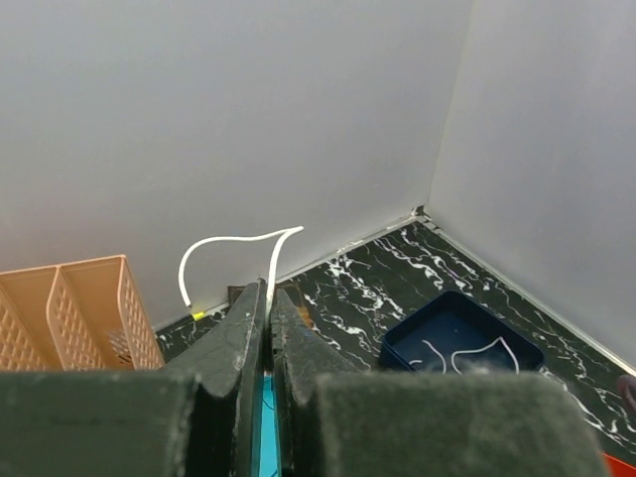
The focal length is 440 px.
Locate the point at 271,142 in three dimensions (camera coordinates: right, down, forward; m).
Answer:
(-0.078, -0.159, 0.721)

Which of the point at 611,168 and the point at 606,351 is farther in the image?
the point at 606,351

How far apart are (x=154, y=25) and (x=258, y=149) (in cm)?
24.8

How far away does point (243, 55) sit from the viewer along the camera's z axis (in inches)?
24.10

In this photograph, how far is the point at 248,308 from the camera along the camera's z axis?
4.59 inches

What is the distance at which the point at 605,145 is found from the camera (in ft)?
2.293

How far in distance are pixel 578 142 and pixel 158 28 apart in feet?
2.139

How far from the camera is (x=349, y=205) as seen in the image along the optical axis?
0.920 metres

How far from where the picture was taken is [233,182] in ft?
2.359

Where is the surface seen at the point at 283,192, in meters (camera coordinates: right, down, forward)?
(-0.064, -0.085, 0.796)

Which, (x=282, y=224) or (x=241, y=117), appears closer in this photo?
(x=241, y=117)

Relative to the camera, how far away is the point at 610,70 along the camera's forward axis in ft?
2.161

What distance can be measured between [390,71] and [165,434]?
82.5 centimetres

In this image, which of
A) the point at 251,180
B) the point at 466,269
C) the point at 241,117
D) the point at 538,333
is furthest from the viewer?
the point at 466,269

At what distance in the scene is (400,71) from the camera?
0.798 metres

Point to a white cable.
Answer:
[233, 238]

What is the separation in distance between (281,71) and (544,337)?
630 mm

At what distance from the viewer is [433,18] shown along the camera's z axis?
773mm
